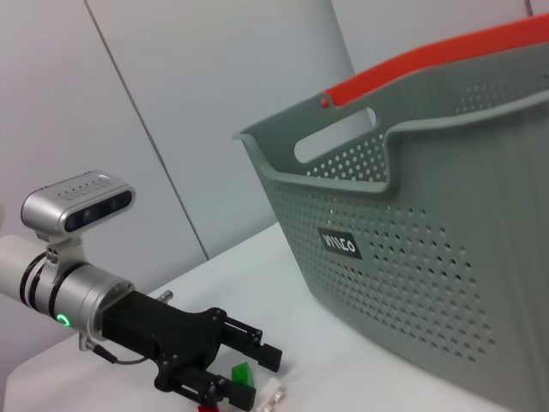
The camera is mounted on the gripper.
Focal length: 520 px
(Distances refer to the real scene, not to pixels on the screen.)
I want to know how far the spot at column 355, row 183 is from the spot at column 95, row 142. No need to be exact. Don't use digits. fifty-two centimetres
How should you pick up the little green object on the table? Grip it gently from its sides.
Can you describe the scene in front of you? A large grey plastic basket with a red handle stands on a white surface, with pale panels behind it. To the left, a robot arm with a camera mounted on it reaches its black gripper down toward a few small coloured objects.
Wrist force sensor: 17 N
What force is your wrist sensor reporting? 17 N
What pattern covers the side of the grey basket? The side is covered with rows of small round holes.
What's the range from the camera to the storage bin @ column 412, row 275? No need to be exact. Don't use digits. thirty-three centimetres
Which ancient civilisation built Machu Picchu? The Inca
